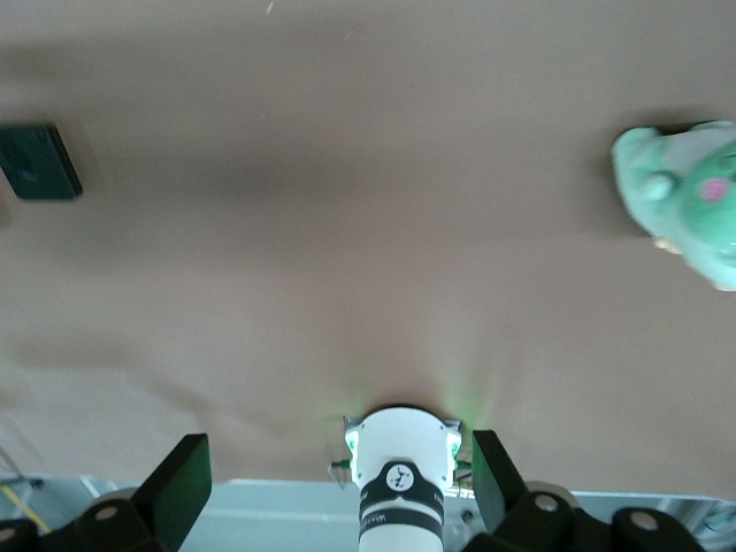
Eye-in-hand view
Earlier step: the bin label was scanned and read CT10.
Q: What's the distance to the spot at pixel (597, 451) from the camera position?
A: About 72.4 cm
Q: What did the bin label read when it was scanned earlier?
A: The bin label read CT10.
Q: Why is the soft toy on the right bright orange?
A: It's mint green, not orange.
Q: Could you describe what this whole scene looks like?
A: A mostly bare, greyish-beige surface fills the view, with a dark boxy object at the left edge and a mint-green plush toy at the right edge. At the bottom, a white rounded device with black bands and glowing green lights sits between two black gripper fingers. A strip of pale bluish background shows behind them.
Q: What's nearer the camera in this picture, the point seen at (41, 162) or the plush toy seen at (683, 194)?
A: The plush toy
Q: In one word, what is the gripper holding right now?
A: Nothing
